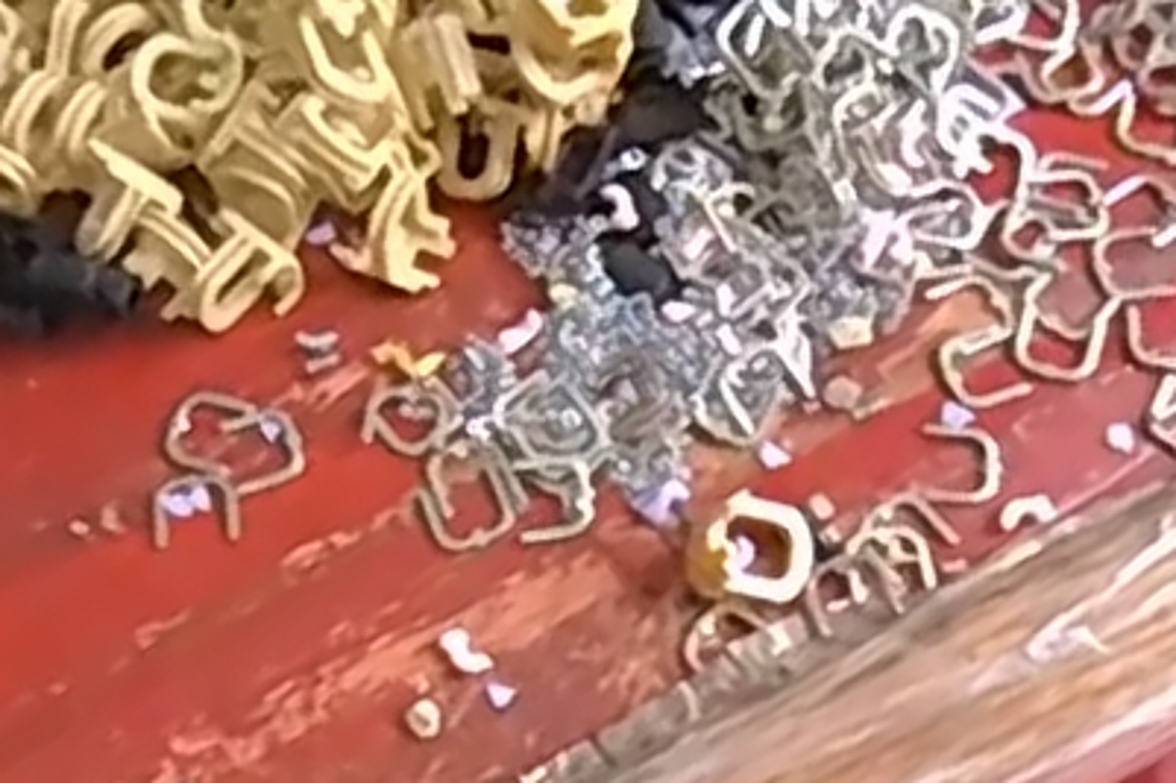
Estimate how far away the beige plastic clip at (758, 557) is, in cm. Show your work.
Endpoints: (684, 551), (818, 551)
True span ≈ 2.9 cm
Span in pixels = 818 − 684 = 134 px
Focal length ≈ 1790 px
Depth = focal length × true span ÷ span in pixels = 1790 × 2.9 ÷ 134 = 38.7 cm
